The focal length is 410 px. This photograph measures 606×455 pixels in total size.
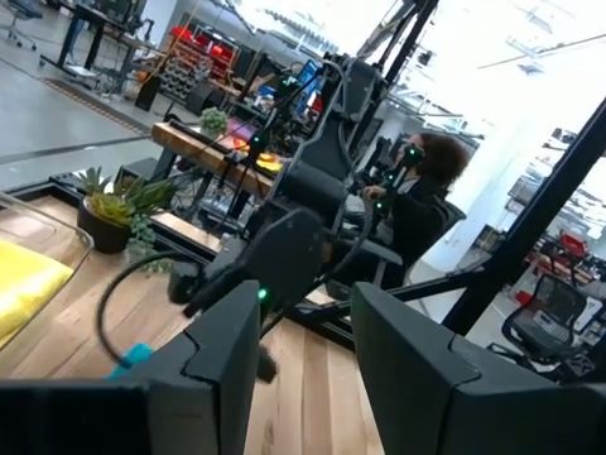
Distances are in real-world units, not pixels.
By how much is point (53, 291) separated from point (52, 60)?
6178 mm

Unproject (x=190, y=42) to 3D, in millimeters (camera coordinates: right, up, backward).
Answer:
(-1417, 2310, -5017)

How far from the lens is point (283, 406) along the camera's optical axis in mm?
516

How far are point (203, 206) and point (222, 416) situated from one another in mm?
2929

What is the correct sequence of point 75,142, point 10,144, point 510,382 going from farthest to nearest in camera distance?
point 75,142
point 10,144
point 510,382

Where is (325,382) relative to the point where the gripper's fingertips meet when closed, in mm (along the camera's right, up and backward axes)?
(29, -211, -502)

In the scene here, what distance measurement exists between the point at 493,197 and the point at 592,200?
3.242ft

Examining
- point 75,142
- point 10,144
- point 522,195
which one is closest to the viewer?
point 10,144

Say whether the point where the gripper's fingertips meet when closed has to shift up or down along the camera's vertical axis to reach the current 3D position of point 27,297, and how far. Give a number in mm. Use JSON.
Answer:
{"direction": "down", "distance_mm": 39}

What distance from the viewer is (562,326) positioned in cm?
380.4

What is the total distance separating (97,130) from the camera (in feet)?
13.700

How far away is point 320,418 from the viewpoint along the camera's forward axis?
0.531m

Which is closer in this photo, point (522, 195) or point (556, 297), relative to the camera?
point (556, 297)

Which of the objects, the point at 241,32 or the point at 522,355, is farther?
the point at 241,32

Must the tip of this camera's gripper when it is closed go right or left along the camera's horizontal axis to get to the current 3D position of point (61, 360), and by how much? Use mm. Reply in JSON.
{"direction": "left", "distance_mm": 249}

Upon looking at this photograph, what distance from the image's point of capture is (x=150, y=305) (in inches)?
22.06

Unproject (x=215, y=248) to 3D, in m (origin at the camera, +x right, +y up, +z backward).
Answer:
(-0.179, -0.042, -0.818)

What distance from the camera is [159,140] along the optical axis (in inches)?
67.28

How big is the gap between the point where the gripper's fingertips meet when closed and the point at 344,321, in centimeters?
67.6

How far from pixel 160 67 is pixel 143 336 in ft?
17.698

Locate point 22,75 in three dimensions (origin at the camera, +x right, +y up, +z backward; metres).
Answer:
(-3.282, 1.779, -4.531)

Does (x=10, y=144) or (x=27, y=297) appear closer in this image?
(x=27, y=297)

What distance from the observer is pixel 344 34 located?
5045 millimetres

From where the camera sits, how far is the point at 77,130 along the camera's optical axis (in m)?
3.858

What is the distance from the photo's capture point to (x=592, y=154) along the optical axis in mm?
640

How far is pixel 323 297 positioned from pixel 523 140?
5.047 meters

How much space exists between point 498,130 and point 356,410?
5.224 meters
